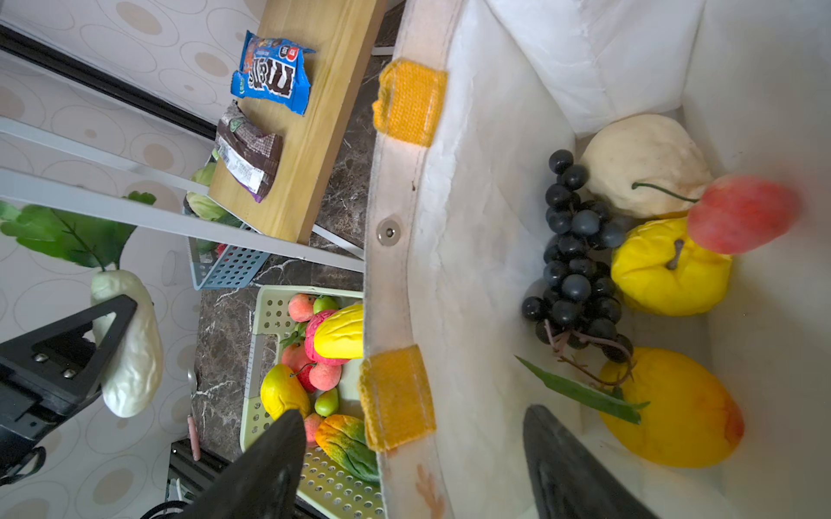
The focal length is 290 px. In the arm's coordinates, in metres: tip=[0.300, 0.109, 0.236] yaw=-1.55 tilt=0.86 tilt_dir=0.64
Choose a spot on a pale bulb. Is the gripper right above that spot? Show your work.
Pale bulb: at (643, 161)
Spot straight below the gripper: (521, 364)
Error right in the picture ≈ 0.088 m
Error up in the picture ≈ 0.129 m
Picture right, in the arm's axes = (cos(yaw), sin(yaw)) = (cos(-1.55), sin(-1.55)) = (0.021, -1.000)
Picture up, in the arm's axes = (-sin(yaw), cos(yaw)) = (1.000, 0.021)
Move = error right × picture right + error up × picture up = 0.088 × (0.021, -1.000) + 0.129 × (1.000, 0.021) = (0.131, -0.085) m
New position = tip + move = (0.300, 0.109) + (0.131, -0.085) = (0.431, 0.024) m
Length of the move = √(0.131² + (-0.085)²) = 0.156 m
Lined up (within 0.02 m)? 0.156 ≥ 0.02, so no
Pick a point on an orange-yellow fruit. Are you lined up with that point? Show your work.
Orange-yellow fruit: at (674, 413)
Spot straight below the gripper: (521, 364)
Error right in the picture ≈ 0.084 m
Error up in the picture ≈ -0.020 m
Picture right, in the arm's axes = (cos(yaw), sin(yaw)) = (cos(-1.55), sin(-1.55)) = (0.021, -1.000)
Picture up, in the arm's axes = (-sin(yaw), cos(yaw)) = (1.000, 0.021)
Move = error right × picture right + error up × picture up = 0.084 × (0.021, -1.000) + (-0.020) × (1.000, 0.021) = (-0.018, -0.084) m
New position = tip + move = (0.300, 0.109) + (-0.018, -0.084) = (0.282, 0.025) m
Length of the move = √((-0.018)² + (-0.084)²) = 0.086 m
Lined up (within 0.02 m)? 0.086 ≥ 0.02, so no
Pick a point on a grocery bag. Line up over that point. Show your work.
Grocery bag: at (494, 180)
Spot straight below the gripper: (521, 364)
Error right in the picture ≈ -0.003 m
Error up in the picture ≈ 0.125 m
Picture right, in the arm's axes = (cos(yaw), sin(yaw)) = (cos(-1.55), sin(-1.55)) = (0.021, -1.000)
Picture up, in the arm's axes = (-sin(yaw), cos(yaw)) = (1.000, 0.021)
Move = error right × picture right + error up × picture up = -0.003 × (0.021, -1.000) + 0.125 × (1.000, 0.021) = (0.125, 0.006) m
New position = tip + move = (0.300, 0.109) + (0.125, 0.006) = (0.425, 0.115) m
Length of the move = √(0.125² + 0.006²) = 0.125 m
Already lined up (within 0.02 m)? 0.125 ≥ 0.02, so no
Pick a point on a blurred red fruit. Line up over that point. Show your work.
Blurred red fruit: at (741, 216)
Spot straight below the gripper: (521, 364)
Error right in the picture ≈ 0.119 m
Error up in the picture ≈ 0.079 m
Picture right, in the arm's axes = (cos(yaw), sin(yaw)) = (cos(-1.55), sin(-1.55)) = (0.021, -1.000)
Picture up, in the arm's axes = (-sin(yaw), cos(yaw)) = (1.000, 0.021)
Move = error right × picture right + error up × picture up = 0.119 × (0.021, -1.000) + 0.079 × (1.000, 0.021) = (0.081, -0.117) m
New position = tip + move = (0.300, 0.109) + (0.081, -0.117) = (0.381, -0.008) m
Length of the move = √(0.081² + (-0.117)²) = 0.142 m
Already lined up (within 0.02 m)? 0.142 ≥ 0.02, so no
